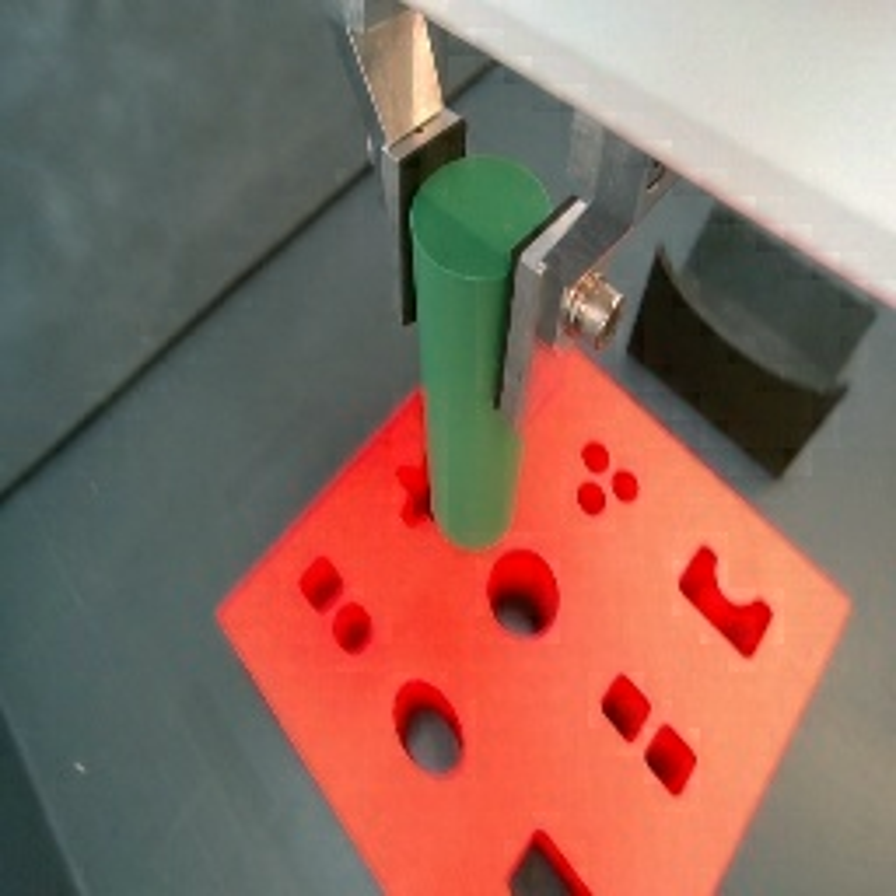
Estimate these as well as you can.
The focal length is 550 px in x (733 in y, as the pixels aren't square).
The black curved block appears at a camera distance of 38.7 cm.
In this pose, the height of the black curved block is 6.4 cm.
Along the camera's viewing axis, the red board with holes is 27.5 cm out.
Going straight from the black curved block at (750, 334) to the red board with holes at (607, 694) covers 23.5 cm.
